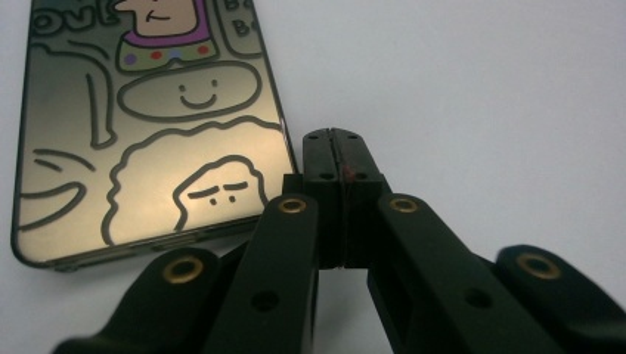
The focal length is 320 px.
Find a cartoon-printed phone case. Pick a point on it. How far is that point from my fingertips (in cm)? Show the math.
Where the fingertips would meet: at (327, 163), depth ≈ 10.8 cm
Cartoon-printed phone case: at (157, 158), depth ≈ 9.9 cm
Forward = object depth - fingertip depth = 9.9 - 10.8 = -0.9 cm
Right of the fingertips ≈ -5.3 cm
Down from the fingertips ≈ -0.1 cm
Total distance = √(forward² + right² + down²) = √((-0.9)² + (-5.3)² + (-0.1)²) = 5.4 cm
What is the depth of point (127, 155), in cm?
9.8
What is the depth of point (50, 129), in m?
0.10
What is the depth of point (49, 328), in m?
0.09
